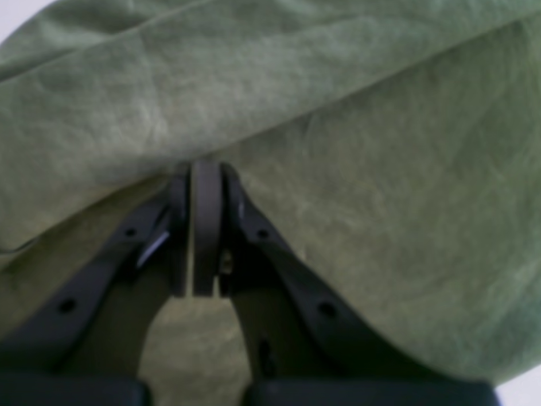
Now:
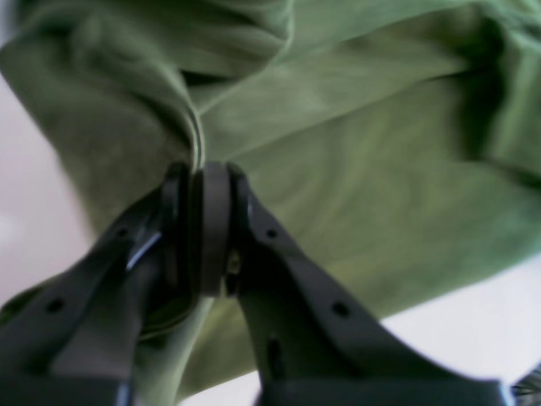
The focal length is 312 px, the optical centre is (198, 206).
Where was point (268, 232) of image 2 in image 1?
on the gripper
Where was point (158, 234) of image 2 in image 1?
on the gripper
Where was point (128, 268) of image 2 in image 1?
on the gripper
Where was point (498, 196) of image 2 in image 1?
out of view
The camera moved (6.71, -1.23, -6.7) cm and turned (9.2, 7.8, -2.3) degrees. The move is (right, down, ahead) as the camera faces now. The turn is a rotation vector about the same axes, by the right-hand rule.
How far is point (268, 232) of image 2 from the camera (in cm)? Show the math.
Same point in image 1: it moves with the camera, so can't triangulate
Depth ≈ 8.7 cm
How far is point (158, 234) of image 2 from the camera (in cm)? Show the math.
Same point in image 1: it moves with the camera, so can't triangulate
Depth ≈ 9.0 cm
